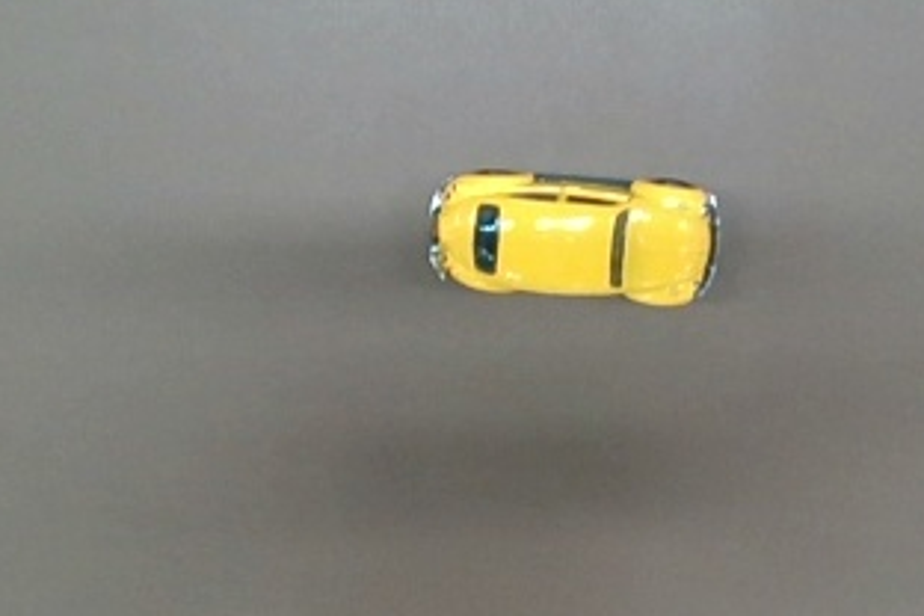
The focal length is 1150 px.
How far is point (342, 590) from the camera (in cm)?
49.2
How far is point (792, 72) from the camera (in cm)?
44.7
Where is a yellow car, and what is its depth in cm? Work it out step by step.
Pixel: (540, 232)
Edges: (429, 232), (716, 245)
Apparent size = √((716 - 429)² + (245 - 232)²) = 287 px
Physical size ≈ 11.1 cm
Depth = focal length · physical size / apparent size = 1150 · 11.1 / 287 = 44.5 cm
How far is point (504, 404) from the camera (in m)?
0.475
